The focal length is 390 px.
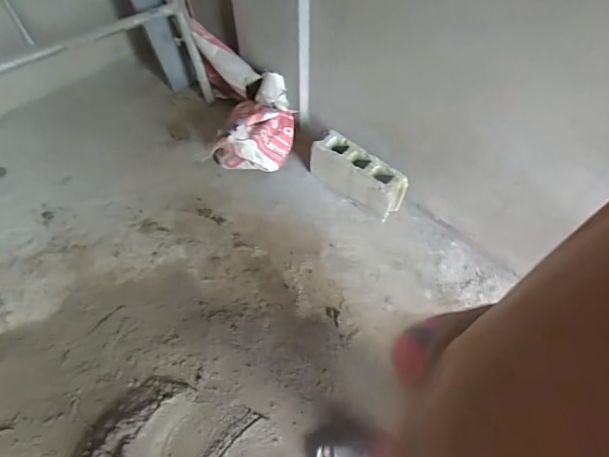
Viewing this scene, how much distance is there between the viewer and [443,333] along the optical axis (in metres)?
0.642

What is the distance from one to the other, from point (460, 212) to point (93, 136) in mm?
1566

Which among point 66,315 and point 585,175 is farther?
point 66,315

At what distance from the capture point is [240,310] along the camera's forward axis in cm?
138.0

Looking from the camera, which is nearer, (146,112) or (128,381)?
(128,381)

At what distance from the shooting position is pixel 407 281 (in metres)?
1.467

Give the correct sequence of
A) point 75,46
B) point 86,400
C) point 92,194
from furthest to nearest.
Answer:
point 92,194, point 75,46, point 86,400

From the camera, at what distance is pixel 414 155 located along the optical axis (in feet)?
5.129

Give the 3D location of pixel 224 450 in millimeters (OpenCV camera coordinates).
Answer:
(-230, 641, 1138)

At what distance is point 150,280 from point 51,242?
1.395 ft

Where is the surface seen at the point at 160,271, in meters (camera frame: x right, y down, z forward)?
(-0.535, 0.160, 1.460)

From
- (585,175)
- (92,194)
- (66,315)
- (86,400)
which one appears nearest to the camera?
(585,175)

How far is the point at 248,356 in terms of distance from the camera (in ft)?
4.233

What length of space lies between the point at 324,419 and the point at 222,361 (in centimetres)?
36.6

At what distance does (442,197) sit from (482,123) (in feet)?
1.135

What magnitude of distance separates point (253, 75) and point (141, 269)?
90.4 cm

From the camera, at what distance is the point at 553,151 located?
1.082m

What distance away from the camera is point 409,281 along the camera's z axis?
147.0cm

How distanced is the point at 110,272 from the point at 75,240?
0.207 m

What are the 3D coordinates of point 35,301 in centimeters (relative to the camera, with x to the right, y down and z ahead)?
(-93.6, 25.3, 136.9)

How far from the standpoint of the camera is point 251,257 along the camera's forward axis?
1487 mm

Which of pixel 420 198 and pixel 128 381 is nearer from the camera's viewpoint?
pixel 128 381

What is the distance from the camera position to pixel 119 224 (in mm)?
1557
